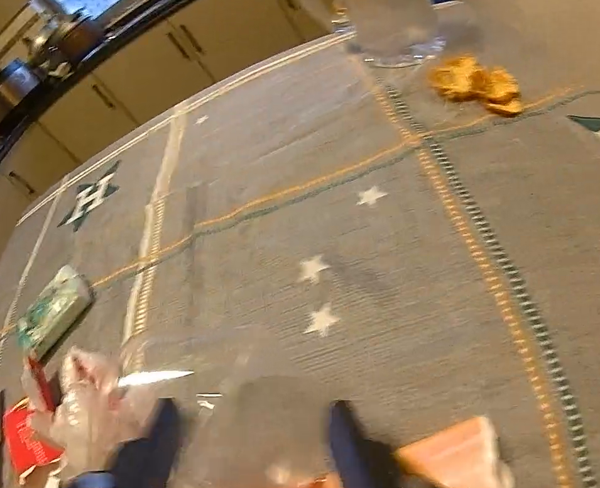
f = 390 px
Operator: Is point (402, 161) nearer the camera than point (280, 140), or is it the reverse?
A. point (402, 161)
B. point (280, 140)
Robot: A
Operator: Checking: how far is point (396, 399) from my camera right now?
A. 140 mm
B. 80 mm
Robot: A
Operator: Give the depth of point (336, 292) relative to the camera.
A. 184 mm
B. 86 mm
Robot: A
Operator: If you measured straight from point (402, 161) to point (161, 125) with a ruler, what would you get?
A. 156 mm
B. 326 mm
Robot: B
